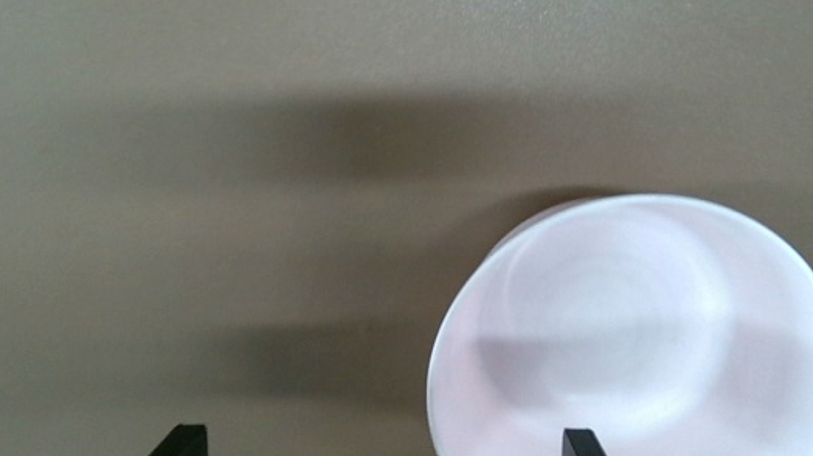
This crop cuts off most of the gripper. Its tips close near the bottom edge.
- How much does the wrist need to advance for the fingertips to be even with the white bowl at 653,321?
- Roughly 2.0 inches.
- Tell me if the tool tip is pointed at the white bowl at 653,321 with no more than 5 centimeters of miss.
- No.
